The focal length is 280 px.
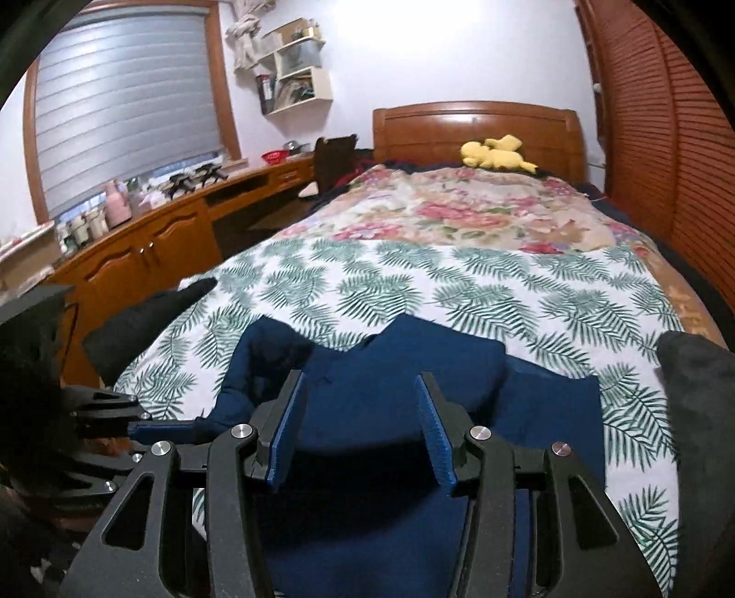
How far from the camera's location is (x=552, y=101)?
3.863 ft

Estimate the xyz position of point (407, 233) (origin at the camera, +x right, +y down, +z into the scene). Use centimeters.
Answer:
(14.2, -21.1, 81.8)

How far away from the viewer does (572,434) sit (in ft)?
0.671

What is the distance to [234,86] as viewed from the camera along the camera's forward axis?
151.9 centimetres

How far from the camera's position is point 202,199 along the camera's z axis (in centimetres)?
120.2

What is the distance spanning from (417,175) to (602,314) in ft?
4.498

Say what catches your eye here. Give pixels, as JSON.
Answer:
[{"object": "dark grey garment", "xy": [698, 405]}]

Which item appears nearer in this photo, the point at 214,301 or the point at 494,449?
the point at 494,449

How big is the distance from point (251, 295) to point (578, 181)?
77.39 inches

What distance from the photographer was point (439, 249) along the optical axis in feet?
2.288

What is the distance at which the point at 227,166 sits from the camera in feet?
5.462

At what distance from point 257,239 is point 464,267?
1.295m

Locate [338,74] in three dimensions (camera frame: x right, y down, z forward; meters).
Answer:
(-0.167, -1.804, 1.668)

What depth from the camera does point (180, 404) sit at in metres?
0.329

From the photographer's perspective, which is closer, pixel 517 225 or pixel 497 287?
pixel 497 287

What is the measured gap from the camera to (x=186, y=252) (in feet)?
3.822

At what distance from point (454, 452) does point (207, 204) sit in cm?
156.5
